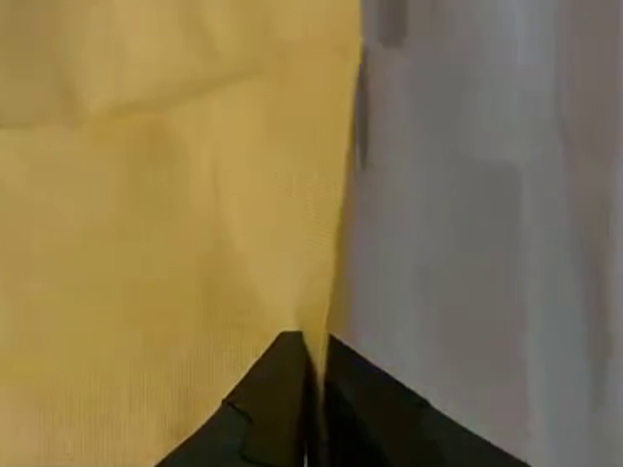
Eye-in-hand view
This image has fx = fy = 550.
> Range to pixel (52, 257)?
about 168 mm
> How far apart are pixel (398, 373) and pixel (52, 257) in real space, point to point?
about 127 mm
> Report the point-to-point distance between pixel (387, 143) and pixel (471, 83).
about 42 mm
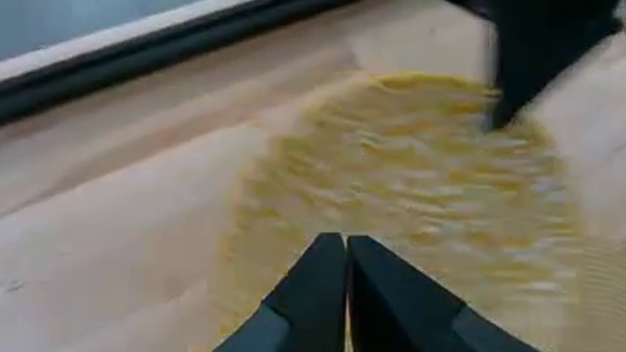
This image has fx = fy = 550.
> Range to pixel (359, 277)?
about 88 mm
> How far apart are pixel (359, 277) and pixel (180, 103) in real space, point to point?
about 311 mm
> Report the point-to-point distance between pixel (53, 224) and pixel (339, 243).
about 277 mm
